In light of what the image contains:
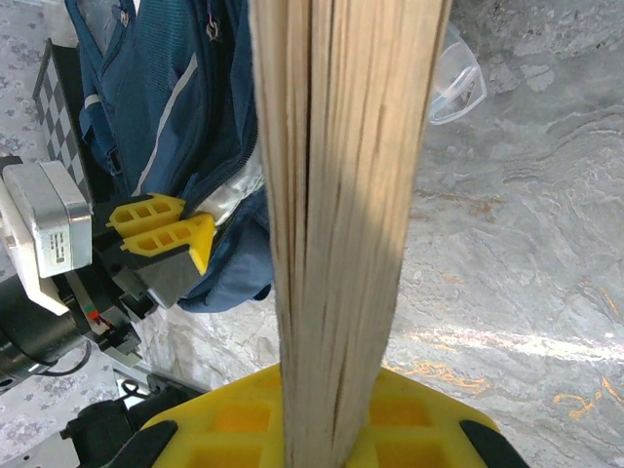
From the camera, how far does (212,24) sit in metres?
0.230

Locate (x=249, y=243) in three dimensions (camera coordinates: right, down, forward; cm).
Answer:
(-4.5, 0.7, 26.6)

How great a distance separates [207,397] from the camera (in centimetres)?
7.2

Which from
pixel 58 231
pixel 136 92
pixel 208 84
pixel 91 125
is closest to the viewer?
pixel 58 231

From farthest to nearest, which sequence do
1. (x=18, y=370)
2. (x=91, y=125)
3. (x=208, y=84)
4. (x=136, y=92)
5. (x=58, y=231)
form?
(x=91, y=125)
(x=136, y=92)
(x=208, y=84)
(x=18, y=370)
(x=58, y=231)

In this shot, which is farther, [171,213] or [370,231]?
[171,213]

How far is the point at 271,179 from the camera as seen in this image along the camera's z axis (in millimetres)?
51

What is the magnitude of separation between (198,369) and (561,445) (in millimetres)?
428

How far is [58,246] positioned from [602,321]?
25.2cm

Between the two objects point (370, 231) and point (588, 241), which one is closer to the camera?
point (370, 231)

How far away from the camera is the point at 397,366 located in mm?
277

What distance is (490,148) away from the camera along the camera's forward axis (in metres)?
0.207

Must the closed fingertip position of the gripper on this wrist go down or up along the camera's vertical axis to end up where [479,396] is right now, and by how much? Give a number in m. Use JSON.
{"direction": "down", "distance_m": 0.066}

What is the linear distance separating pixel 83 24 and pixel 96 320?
0.395 meters

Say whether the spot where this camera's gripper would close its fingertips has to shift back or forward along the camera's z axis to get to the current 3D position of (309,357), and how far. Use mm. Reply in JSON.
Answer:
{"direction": "back", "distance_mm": 39}

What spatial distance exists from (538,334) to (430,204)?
94 mm

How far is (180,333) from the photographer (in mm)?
530

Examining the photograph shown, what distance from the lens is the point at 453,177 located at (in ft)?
0.735

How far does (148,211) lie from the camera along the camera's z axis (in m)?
0.241

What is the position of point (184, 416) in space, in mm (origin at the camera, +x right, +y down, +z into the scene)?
(-22, 32, 65)

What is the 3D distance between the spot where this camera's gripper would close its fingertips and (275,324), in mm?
287

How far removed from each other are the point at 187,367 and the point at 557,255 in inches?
19.39

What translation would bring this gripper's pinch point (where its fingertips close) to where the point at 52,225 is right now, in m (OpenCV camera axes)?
(-0.107, -0.039, 0.059)

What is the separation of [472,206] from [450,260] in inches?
1.44

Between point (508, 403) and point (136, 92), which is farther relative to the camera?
point (136, 92)

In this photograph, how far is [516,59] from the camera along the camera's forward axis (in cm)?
19.1

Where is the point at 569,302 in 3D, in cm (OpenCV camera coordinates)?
(13.1, 3.5, 19.3)
